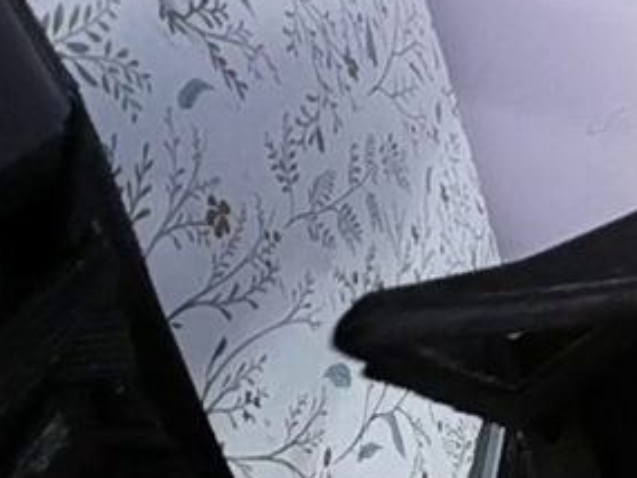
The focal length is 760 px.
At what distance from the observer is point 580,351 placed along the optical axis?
0.164m

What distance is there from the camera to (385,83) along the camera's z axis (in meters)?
0.434

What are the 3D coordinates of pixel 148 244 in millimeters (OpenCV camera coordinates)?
(-44, 1, 193)

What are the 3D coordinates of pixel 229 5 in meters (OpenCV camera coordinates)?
(-0.031, -0.084, 0.265)

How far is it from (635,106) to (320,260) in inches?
18.16

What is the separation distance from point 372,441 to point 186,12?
0.612 feet

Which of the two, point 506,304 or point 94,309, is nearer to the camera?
point 94,309

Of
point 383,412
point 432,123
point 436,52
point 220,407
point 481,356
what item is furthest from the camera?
point 436,52

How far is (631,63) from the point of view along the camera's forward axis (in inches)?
24.49

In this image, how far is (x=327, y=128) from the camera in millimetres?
329

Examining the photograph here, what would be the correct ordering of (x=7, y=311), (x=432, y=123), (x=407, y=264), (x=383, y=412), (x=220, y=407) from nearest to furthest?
(x=7, y=311), (x=220, y=407), (x=383, y=412), (x=407, y=264), (x=432, y=123)

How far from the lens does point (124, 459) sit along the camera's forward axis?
0.098 meters

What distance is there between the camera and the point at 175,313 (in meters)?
0.198

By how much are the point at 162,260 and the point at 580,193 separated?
56.3 centimetres

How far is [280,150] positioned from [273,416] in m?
0.099

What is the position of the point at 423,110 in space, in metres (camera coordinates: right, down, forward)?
(0.072, -0.087, 0.509)

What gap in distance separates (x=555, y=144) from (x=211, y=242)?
0.518m

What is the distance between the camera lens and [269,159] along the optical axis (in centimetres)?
26.9

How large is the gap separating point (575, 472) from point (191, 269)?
0.115m

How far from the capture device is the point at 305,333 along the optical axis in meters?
0.269

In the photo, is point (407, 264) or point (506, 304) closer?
point (506, 304)

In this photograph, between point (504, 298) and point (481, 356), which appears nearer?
point (504, 298)

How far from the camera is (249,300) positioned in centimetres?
23.7
